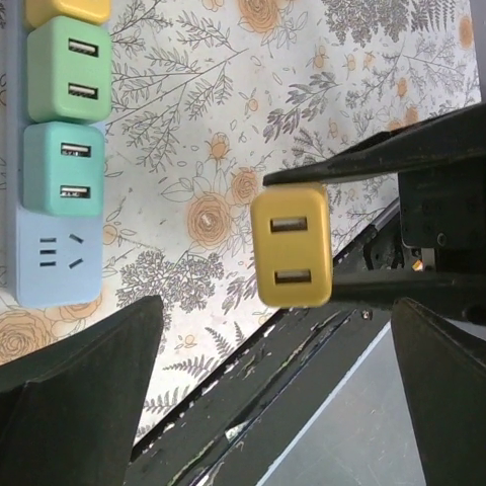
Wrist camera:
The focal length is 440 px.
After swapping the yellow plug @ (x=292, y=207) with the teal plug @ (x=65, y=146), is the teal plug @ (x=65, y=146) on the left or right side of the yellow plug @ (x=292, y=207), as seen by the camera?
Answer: right
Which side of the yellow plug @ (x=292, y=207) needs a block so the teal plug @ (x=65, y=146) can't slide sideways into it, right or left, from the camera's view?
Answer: left
